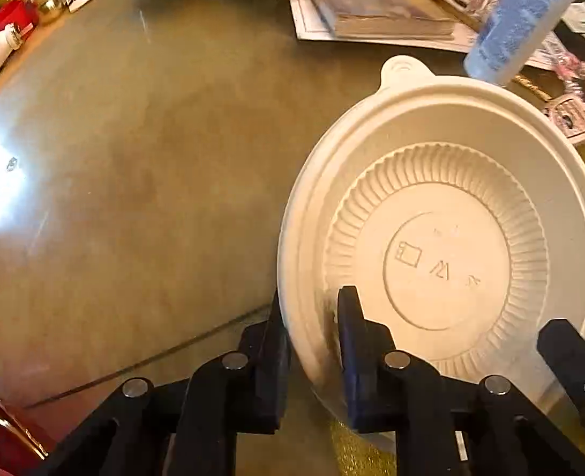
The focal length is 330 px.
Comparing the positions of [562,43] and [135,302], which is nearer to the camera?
[135,302]

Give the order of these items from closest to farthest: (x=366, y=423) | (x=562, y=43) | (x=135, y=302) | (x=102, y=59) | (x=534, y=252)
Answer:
(x=366, y=423)
(x=534, y=252)
(x=135, y=302)
(x=102, y=59)
(x=562, y=43)

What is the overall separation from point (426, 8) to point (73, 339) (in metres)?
0.34

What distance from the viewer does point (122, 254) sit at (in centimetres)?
17.4

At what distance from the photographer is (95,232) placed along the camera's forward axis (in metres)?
0.18

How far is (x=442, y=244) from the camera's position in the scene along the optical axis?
0.457 ft

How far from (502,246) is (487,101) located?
7.1 cm

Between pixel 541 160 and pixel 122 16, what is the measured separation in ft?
1.10

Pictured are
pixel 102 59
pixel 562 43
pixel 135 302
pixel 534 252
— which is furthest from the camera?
pixel 562 43

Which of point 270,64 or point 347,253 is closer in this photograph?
point 347,253

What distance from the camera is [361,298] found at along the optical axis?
13.6 centimetres

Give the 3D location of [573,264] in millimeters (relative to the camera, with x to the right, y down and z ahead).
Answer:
(128, 16, 111)

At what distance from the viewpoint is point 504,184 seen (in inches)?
5.34

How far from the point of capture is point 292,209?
0.337 ft

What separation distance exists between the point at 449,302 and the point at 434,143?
7.3cm

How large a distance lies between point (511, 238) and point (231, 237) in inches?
5.82

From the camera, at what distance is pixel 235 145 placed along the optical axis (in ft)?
0.64

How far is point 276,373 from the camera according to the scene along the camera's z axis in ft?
0.26

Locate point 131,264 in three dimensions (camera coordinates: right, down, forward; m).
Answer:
(-0.092, 0.016, 0.173)

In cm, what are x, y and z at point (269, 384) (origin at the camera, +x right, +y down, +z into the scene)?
(-0.6, 3.6, 7.6)

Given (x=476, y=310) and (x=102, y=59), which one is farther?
(x=102, y=59)

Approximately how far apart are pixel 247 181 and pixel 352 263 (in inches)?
3.37

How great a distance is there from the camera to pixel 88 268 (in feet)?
0.56
